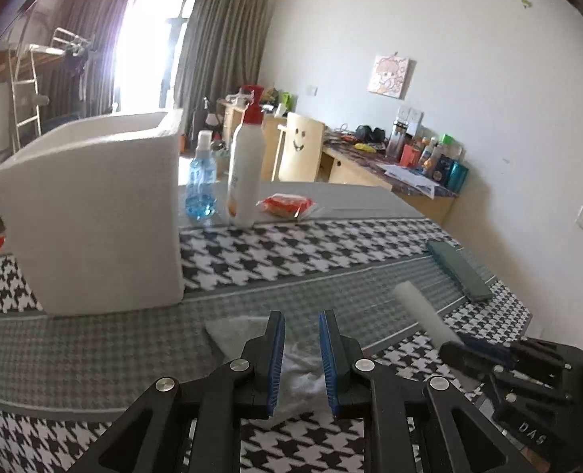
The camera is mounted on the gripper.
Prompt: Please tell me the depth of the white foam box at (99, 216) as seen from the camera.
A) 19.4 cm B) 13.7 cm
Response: B)

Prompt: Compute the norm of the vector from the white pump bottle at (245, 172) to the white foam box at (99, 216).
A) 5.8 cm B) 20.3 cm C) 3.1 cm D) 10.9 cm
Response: B)

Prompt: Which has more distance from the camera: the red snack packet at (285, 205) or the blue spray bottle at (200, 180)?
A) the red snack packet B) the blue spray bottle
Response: A)

